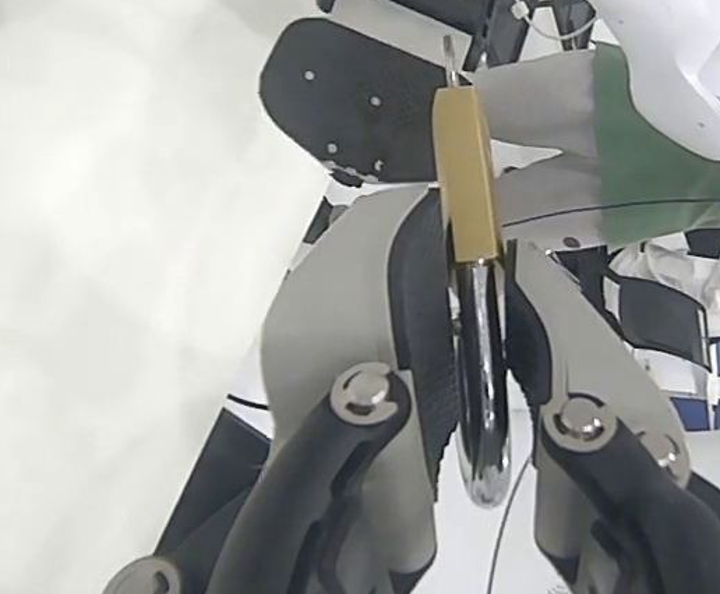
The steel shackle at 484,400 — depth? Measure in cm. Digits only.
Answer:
10.9
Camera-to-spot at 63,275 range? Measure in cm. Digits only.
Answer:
34.0
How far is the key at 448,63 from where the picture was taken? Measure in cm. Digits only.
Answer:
21.2
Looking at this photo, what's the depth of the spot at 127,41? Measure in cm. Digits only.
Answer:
35.2
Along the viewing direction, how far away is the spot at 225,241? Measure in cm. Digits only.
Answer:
42.9
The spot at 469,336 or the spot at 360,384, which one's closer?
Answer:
spot at 360,384
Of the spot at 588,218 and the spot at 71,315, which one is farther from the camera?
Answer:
spot at 588,218
